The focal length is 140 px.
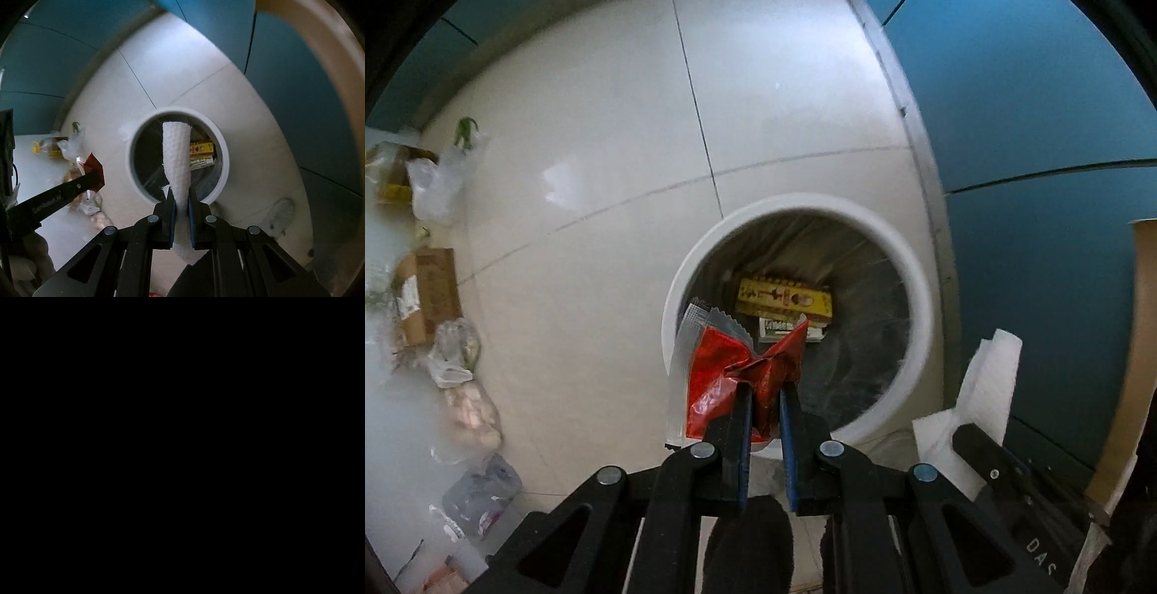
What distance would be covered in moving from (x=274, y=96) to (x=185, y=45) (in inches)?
18.76

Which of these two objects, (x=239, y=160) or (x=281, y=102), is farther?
(x=239, y=160)

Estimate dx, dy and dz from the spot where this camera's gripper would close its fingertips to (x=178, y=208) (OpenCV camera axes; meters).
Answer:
(-0.004, 0.006, -0.023)

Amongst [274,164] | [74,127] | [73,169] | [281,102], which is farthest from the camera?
[74,127]

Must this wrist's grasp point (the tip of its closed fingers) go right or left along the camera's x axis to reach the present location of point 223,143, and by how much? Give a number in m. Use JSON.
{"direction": "right", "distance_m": 0.078}

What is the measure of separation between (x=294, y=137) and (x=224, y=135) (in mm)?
262

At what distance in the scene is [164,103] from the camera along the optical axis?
1.867 ft

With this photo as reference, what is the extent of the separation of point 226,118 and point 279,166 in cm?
27.9

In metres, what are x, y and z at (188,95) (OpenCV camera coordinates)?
(0.029, -0.240, 0.533)

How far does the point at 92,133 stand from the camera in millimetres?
739

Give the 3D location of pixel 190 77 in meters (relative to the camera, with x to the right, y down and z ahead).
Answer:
(0.036, -0.318, 0.521)

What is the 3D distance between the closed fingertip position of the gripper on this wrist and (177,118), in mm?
238

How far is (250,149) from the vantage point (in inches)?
18.86

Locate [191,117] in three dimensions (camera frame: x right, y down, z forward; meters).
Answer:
(0.022, -0.080, 0.296)

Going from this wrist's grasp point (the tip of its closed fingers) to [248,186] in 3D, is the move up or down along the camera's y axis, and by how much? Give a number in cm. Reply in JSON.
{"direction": "down", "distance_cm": 8.9}

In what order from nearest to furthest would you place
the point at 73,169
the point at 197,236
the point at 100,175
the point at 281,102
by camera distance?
the point at 197,236, the point at 100,175, the point at 281,102, the point at 73,169

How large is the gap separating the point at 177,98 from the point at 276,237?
2.543ft

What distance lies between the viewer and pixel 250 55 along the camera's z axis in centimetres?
23.9

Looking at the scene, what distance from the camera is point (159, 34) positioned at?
534 mm

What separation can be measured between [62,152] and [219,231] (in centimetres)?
91.1

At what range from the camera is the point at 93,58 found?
0.585 metres

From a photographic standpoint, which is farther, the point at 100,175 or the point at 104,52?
the point at 104,52

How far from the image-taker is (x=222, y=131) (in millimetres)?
507

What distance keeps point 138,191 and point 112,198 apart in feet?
1.716

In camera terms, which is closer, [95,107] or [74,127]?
[95,107]

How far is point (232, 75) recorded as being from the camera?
18.35 inches

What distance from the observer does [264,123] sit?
0.451 m
